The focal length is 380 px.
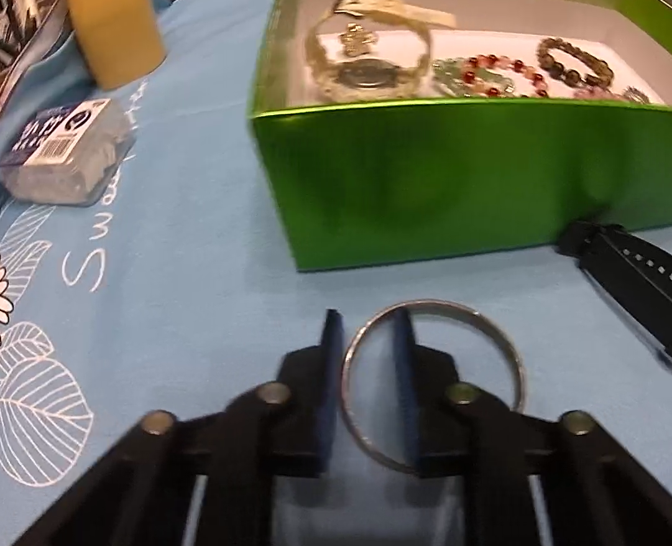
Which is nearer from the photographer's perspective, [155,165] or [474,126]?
[474,126]

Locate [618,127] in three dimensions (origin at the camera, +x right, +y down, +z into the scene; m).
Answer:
(0.086, -0.042, 0.086)

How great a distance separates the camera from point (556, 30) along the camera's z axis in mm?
229

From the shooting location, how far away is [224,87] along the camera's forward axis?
221 mm

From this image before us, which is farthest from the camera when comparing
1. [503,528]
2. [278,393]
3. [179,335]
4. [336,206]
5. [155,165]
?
[155,165]

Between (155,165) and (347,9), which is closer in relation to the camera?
(347,9)

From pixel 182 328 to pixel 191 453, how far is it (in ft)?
0.24

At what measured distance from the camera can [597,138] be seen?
9.0 centimetres

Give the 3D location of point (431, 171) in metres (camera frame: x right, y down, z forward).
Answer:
(0.027, -0.028, 0.103)

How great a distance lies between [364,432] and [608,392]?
9.0 cm

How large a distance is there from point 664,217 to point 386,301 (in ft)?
0.47

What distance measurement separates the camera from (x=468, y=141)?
9.3 centimetres

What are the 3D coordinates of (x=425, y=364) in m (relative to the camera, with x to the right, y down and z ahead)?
(0.023, 0.024, 0.096)

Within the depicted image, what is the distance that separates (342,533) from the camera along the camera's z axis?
0.10 m

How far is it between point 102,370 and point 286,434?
10.1cm

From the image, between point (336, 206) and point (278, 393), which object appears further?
point (336, 206)

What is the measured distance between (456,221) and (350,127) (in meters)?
0.06

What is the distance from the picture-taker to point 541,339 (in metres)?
0.12

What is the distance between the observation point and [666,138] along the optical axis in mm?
88

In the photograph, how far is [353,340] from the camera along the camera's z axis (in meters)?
0.13

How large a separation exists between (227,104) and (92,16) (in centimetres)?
14.5

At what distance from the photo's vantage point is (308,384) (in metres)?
0.09

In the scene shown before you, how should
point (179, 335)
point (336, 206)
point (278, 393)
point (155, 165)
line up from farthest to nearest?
point (155, 165)
point (179, 335)
point (336, 206)
point (278, 393)
